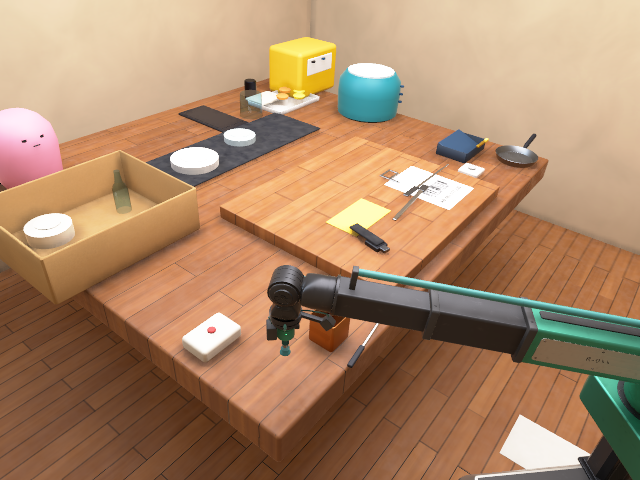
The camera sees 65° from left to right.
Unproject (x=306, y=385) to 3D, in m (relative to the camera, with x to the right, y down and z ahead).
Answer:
(-0.033, 0.351, 1.213)

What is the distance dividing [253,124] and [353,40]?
150.4 cm

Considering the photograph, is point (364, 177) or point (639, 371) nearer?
point (639, 371)

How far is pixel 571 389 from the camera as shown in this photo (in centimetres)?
215.3

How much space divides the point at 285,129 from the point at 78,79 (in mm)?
1080

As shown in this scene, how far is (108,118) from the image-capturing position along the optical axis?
8.976 ft

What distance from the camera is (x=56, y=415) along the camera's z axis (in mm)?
1925

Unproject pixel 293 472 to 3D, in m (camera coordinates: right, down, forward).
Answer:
(-0.094, 0.827, 1.785)

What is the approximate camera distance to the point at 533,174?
2214mm

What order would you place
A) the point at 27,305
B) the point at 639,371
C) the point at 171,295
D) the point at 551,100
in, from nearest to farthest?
1. the point at 639,371
2. the point at 171,295
3. the point at 27,305
4. the point at 551,100

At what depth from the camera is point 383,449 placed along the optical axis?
187.7 cm

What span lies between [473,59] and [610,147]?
954 millimetres

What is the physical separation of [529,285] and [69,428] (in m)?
2.284

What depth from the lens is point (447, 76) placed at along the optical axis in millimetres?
3268

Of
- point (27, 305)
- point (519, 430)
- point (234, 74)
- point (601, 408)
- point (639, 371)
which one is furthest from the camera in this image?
point (234, 74)

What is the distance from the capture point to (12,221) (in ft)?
5.294

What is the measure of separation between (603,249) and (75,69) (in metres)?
3.115

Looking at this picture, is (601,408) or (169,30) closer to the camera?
(601,408)

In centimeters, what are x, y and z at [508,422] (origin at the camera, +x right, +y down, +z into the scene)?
(75.1, 72.7, 200.1)

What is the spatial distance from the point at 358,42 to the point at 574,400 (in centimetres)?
265.8

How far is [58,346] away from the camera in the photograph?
2205 millimetres

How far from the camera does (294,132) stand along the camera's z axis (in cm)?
242.6

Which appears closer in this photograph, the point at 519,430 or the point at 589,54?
the point at 519,430
